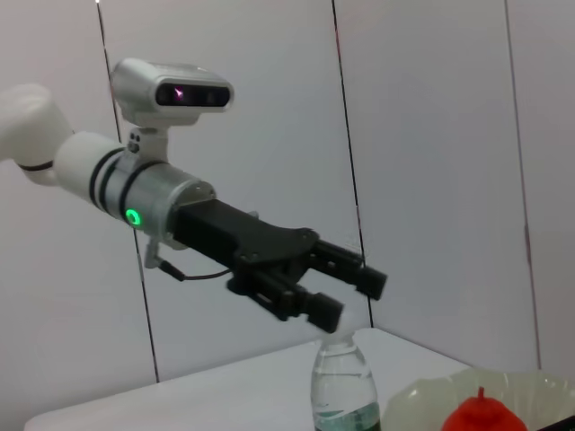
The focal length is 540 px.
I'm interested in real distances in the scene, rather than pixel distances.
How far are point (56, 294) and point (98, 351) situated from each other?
0.365ft

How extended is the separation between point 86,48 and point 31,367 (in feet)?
1.63

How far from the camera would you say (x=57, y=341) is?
0.85 m

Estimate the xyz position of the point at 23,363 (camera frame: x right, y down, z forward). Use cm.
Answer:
(-40.8, 22.2, 83.1)

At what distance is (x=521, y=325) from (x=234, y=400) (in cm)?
39.9

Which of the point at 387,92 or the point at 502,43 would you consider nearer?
the point at 502,43

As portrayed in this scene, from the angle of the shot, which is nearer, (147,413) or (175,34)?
(147,413)

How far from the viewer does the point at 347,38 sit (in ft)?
3.16

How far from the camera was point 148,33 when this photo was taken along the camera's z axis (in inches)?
34.60

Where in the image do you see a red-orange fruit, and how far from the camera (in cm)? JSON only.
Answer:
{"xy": [481, 416], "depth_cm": 50.3}

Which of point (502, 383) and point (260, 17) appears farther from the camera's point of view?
point (260, 17)

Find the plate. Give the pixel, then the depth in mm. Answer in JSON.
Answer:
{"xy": [422, 395], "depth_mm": 598}

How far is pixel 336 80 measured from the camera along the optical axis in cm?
99.5

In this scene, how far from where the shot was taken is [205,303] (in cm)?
92.5

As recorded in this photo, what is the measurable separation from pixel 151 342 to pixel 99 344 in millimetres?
80

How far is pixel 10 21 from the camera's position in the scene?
812 mm

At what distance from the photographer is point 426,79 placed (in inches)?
30.82

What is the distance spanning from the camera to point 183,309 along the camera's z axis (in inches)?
35.95

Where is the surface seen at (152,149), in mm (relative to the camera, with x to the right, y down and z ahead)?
(-110, -52, 426)
